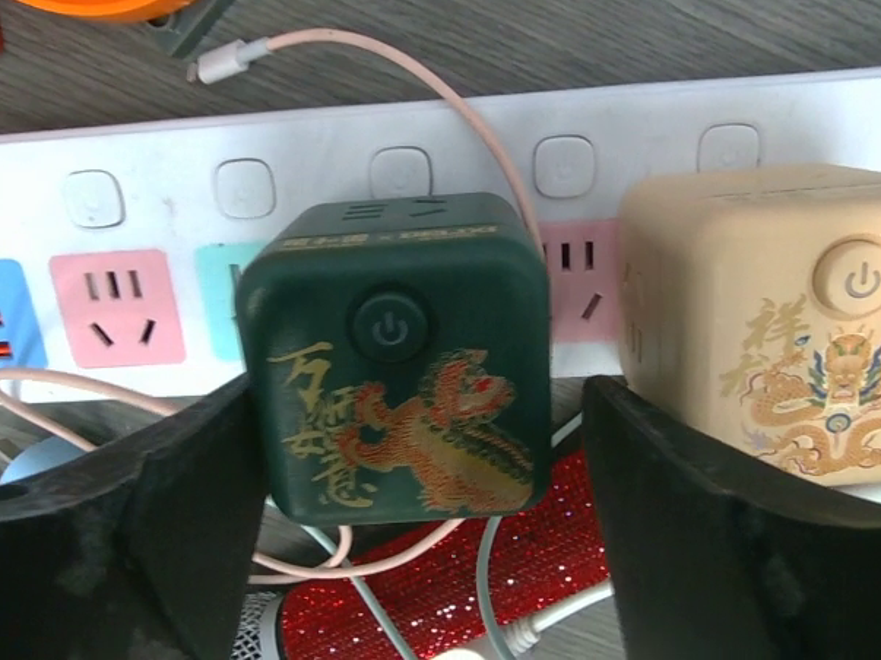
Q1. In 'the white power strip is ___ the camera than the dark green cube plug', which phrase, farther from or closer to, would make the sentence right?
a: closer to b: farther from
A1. b

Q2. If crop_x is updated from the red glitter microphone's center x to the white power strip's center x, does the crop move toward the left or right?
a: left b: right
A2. a

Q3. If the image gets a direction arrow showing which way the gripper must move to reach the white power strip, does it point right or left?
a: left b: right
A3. a

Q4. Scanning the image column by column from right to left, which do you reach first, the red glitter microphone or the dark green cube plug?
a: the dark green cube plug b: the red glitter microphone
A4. b

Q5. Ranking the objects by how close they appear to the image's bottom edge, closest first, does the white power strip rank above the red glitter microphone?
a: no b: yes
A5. a

